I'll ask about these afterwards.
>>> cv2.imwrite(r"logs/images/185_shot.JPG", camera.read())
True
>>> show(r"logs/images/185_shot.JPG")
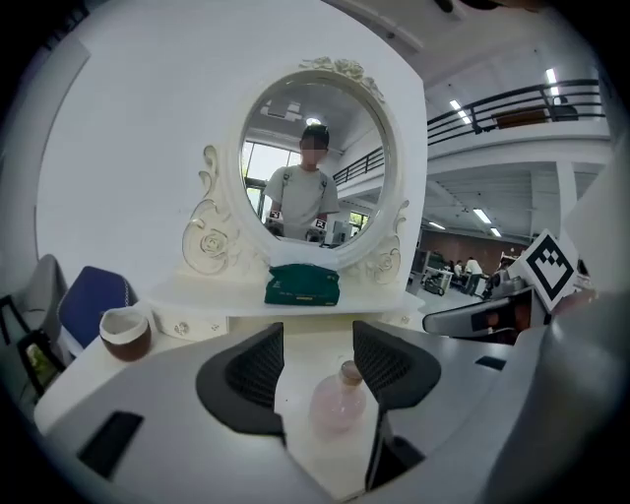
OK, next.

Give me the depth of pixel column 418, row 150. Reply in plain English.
About 0.474 m.
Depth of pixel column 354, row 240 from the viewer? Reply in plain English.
Roughly 0.428 m.
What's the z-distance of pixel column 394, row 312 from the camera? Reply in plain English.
Roughly 0.374 m from the viewpoint.
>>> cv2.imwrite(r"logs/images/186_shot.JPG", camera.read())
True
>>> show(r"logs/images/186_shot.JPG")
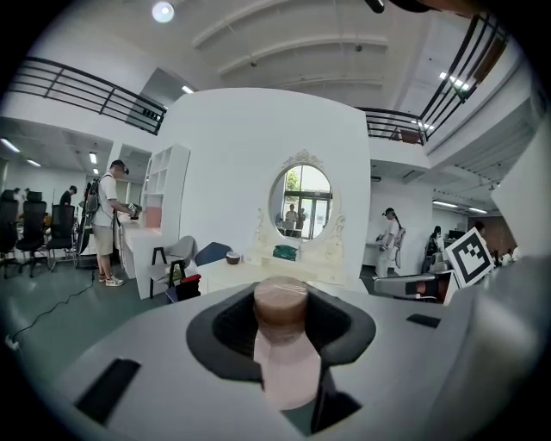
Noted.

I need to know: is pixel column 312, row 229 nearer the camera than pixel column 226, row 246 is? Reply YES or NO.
YES
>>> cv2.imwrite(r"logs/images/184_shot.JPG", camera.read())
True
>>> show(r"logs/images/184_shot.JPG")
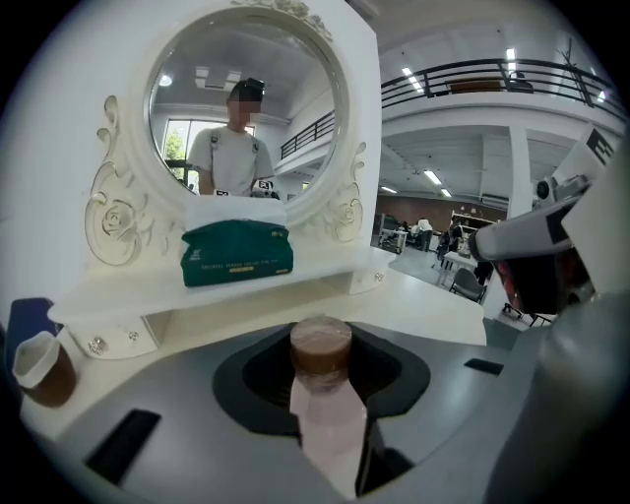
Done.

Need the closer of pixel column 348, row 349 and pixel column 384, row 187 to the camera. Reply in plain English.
Looks like pixel column 348, row 349.
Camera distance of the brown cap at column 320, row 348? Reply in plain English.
Depth: 0.073 m.
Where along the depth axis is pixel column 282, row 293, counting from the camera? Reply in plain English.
I'd estimate 0.331 m.
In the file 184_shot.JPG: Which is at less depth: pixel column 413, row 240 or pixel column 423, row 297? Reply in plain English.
The closer one is pixel column 423, row 297.
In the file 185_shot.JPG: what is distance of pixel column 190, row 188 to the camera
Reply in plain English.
About 0.267 m from the camera.
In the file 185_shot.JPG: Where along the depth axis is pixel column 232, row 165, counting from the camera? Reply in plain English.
Approximately 0.278 m.
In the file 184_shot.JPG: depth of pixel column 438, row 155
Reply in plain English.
Approximately 2.355 m.
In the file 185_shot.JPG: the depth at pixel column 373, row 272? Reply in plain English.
The camera is 0.461 m from pixel column 373, row 272.
